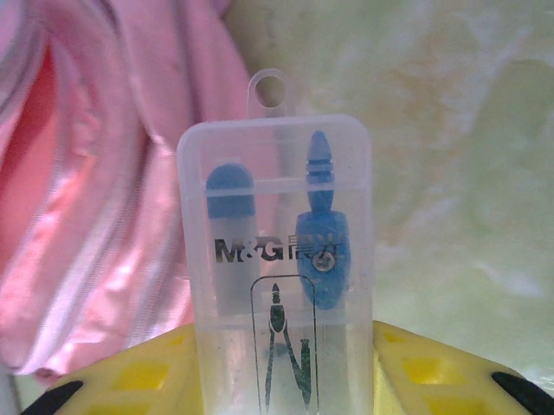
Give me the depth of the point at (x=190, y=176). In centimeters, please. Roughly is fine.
Approximately 7 centimeters.
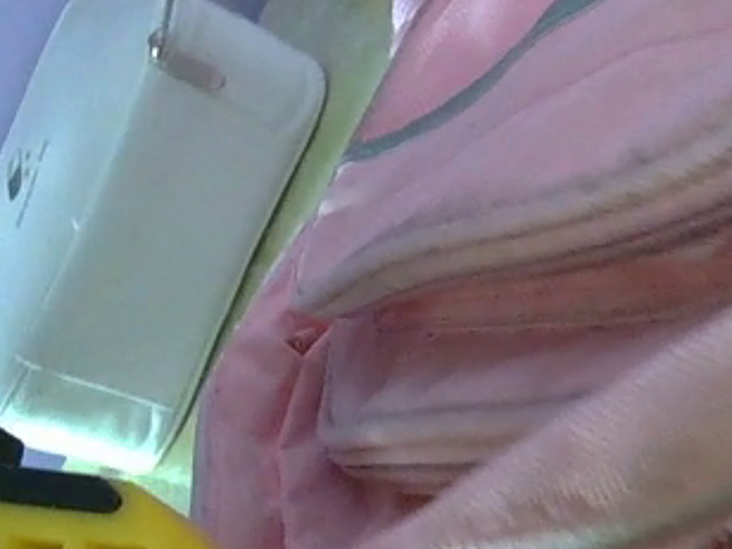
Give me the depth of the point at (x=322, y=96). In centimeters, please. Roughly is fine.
Approximately 51 centimeters.
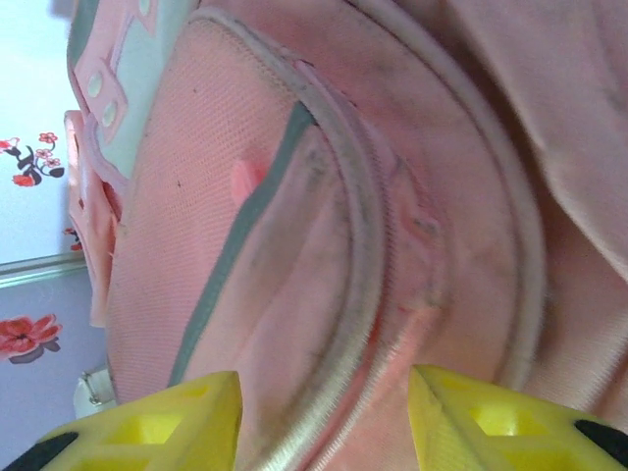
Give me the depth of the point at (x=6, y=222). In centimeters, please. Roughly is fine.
Approximately 59 centimeters.
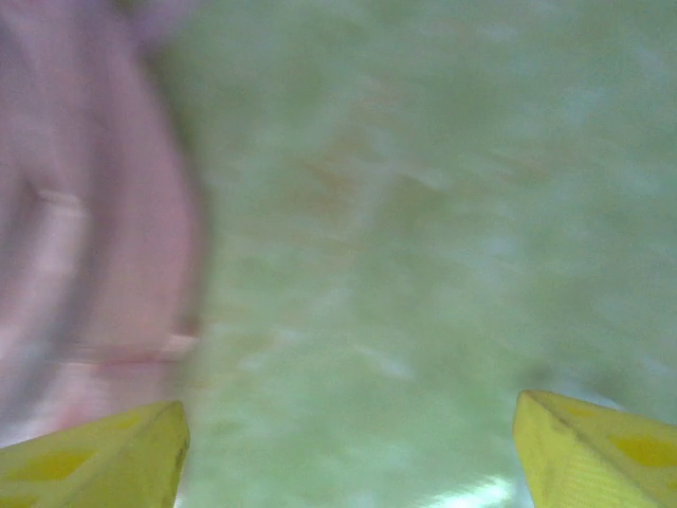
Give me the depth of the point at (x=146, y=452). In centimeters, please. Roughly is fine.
Approximately 8 centimeters.
